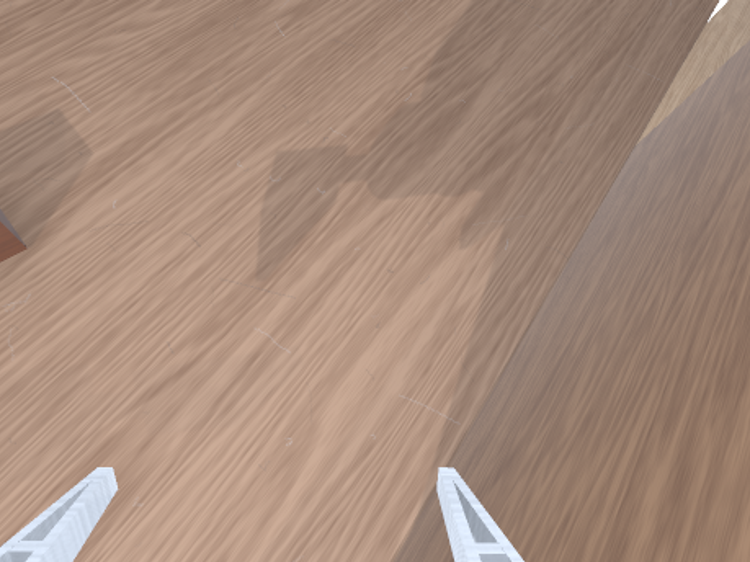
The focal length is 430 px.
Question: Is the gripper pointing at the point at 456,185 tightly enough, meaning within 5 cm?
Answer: no

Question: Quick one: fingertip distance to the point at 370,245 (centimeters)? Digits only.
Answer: 16.0

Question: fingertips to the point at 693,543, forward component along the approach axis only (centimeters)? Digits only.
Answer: 16.7

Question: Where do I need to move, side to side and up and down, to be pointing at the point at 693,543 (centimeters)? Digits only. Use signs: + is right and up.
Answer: 31.6, -21.7

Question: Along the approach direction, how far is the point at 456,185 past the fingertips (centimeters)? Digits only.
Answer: 19.4

